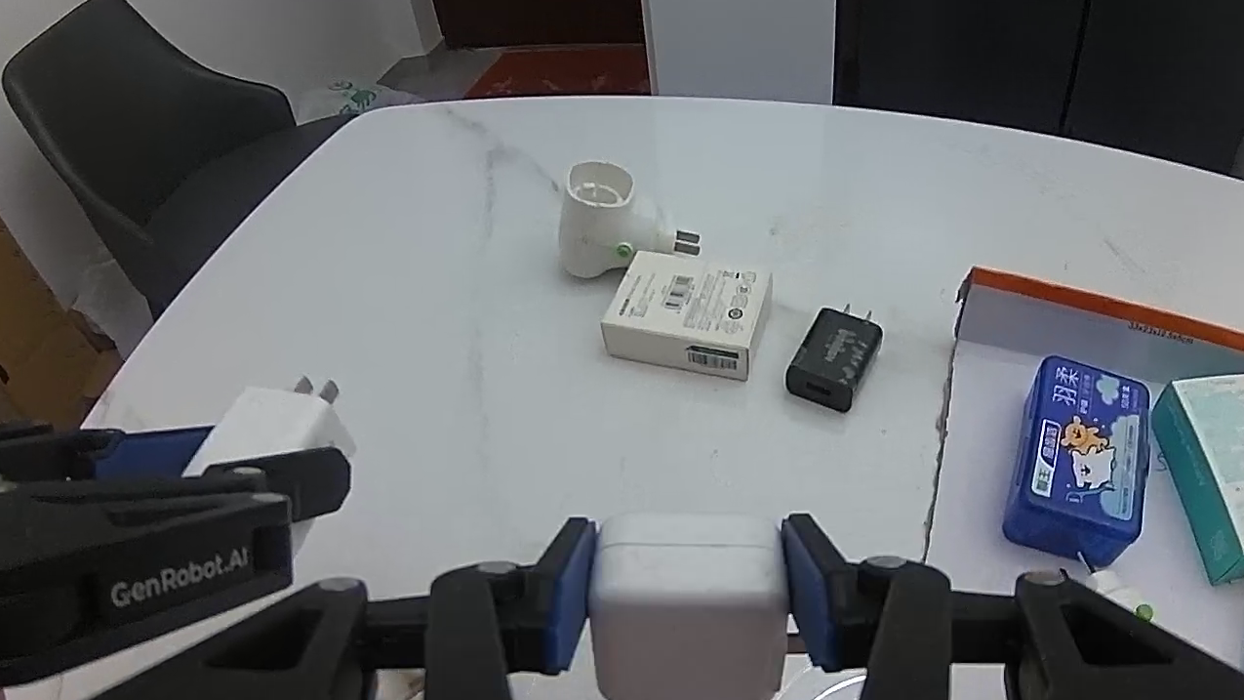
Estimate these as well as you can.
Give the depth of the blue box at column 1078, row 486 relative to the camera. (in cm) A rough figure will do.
Around 27 cm.
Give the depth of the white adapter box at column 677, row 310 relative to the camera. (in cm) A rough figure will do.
Around 36 cm.
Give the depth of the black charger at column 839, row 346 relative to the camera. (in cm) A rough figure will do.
Around 35 cm.
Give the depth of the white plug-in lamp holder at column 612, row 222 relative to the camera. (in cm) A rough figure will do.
Around 39 cm.
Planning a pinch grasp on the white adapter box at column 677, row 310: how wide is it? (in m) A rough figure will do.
Around 0.08 m.
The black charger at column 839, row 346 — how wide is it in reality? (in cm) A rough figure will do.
Around 3 cm.
